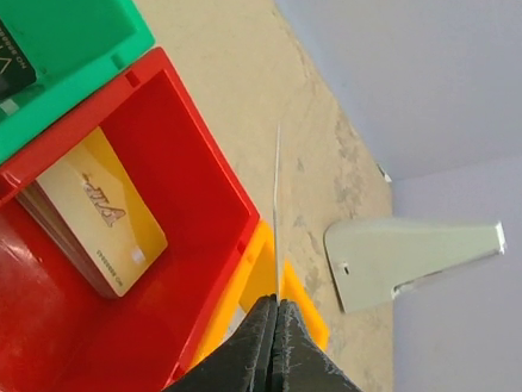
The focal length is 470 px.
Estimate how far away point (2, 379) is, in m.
0.21
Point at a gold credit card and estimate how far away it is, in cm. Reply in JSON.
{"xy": [86, 201], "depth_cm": 25.0}
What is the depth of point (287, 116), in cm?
54.2
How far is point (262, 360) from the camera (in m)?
0.10
